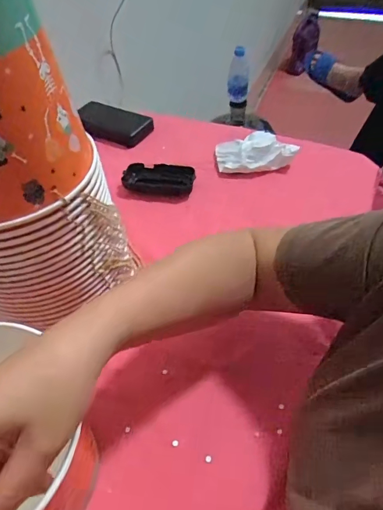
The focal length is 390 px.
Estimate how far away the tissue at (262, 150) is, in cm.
63.3
